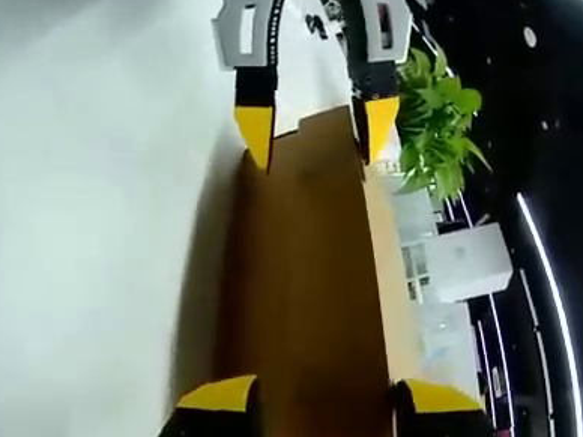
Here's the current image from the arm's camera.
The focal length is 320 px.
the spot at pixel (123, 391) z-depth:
10.1 centimetres
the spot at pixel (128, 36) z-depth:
15.0 centimetres
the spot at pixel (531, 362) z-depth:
350.3 centimetres
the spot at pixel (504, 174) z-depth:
378.6 centimetres
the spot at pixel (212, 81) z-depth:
23.3 centimetres
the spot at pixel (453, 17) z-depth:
362.2 centimetres
